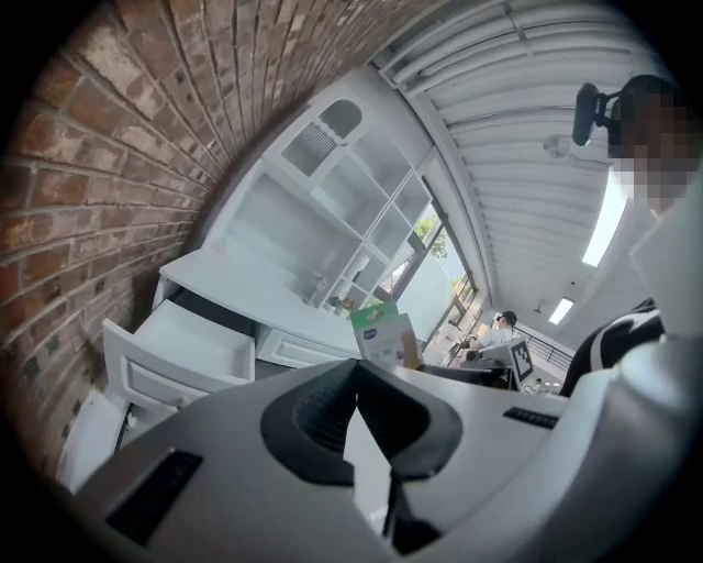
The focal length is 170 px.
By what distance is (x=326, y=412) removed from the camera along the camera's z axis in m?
0.07

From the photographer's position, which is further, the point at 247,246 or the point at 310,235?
the point at 310,235

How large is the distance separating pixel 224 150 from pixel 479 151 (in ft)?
7.48

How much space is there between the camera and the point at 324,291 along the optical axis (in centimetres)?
99.9

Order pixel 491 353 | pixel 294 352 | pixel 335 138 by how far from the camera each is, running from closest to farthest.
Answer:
pixel 491 353, pixel 294 352, pixel 335 138

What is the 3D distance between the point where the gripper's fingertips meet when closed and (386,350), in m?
0.09

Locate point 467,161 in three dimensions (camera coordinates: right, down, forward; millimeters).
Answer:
(1373, -1444, 1507)

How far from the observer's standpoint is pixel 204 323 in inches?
17.90

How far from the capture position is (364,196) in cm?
114.2

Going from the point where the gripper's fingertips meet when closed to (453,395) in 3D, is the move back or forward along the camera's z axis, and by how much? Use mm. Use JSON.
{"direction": "back", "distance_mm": 55}

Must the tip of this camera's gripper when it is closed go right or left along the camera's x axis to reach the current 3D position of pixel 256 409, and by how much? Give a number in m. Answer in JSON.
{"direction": "left", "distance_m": 0.044}

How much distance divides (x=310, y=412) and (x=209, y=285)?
59.0cm

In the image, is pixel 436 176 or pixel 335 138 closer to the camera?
pixel 335 138

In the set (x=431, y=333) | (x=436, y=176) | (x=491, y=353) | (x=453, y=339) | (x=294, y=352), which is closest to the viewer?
(x=491, y=353)

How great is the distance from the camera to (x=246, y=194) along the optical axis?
801 millimetres

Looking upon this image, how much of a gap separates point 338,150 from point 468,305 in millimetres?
4435

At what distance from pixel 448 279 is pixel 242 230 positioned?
3.20 metres

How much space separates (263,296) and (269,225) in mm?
550

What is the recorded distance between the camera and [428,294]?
8.784 feet

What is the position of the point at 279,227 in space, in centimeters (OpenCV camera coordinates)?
(-48.7, -35.3, 101.2)

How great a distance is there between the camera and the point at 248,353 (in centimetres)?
49.4

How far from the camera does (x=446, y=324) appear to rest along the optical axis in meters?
2.62

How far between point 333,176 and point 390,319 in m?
1.12

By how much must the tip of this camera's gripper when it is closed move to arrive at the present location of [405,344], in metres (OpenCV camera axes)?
(0.056, 0.025, 0.080)

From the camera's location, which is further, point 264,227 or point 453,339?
point 453,339

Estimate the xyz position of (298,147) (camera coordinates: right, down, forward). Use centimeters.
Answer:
(-27.5, -66.1, 67.3)

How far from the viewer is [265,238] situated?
99.1 centimetres
